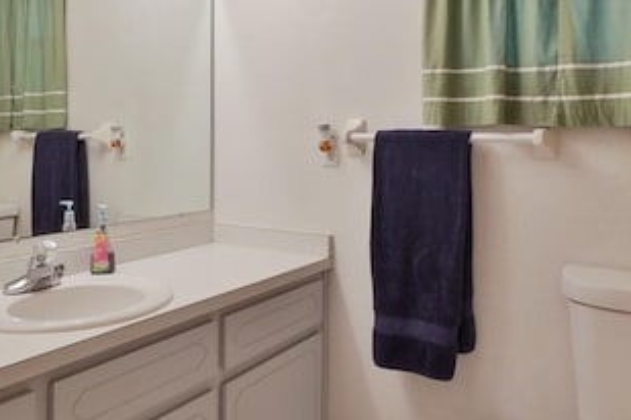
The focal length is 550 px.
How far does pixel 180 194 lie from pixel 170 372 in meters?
0.85

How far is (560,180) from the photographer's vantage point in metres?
1.58

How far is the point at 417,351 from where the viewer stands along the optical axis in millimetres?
1768

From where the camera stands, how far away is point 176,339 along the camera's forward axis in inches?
57.8

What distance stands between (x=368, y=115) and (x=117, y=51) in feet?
3.01

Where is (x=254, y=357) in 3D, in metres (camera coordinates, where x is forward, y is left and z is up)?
(1.72, 0.18, -0.43)

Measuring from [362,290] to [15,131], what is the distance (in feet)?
4.00

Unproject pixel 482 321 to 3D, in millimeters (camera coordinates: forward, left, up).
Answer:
(1756, -524, -337)

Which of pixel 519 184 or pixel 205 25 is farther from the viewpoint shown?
pixel 205 25

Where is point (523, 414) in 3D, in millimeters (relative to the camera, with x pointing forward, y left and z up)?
(1729, -630, -606)

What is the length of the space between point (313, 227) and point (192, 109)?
2.24 feet

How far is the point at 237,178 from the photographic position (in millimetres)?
2200

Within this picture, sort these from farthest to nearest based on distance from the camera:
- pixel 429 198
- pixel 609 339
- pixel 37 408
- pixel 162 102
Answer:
pixel 162 102
pixel 429 198
pixel 609 339
pixel 37 408

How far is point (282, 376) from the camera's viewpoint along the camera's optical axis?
1.84m

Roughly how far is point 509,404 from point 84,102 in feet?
5.47

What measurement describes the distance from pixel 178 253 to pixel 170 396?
2.36 ft

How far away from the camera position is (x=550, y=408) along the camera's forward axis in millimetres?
1682

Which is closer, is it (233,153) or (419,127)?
(419,127)

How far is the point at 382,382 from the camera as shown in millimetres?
1979

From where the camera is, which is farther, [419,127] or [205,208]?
[205,208]

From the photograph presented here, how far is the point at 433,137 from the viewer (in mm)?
1673

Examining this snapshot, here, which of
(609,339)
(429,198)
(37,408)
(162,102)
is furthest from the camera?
(162,102)

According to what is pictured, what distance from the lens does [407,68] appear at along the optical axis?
176 centimetres
